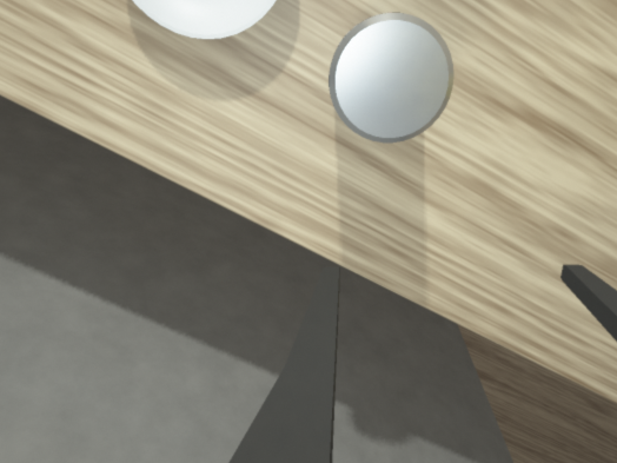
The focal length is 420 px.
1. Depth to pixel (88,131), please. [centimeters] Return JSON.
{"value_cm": 38.2}
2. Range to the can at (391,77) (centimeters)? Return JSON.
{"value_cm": 24.0}
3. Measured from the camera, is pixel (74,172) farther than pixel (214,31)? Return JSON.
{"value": true}
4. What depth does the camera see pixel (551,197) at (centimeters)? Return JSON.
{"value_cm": 37.5}
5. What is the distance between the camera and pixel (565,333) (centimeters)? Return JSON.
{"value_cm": 43.6}
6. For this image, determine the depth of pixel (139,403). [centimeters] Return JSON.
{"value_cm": 56.6}
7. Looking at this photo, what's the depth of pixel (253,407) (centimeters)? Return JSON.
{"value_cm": 64.4}
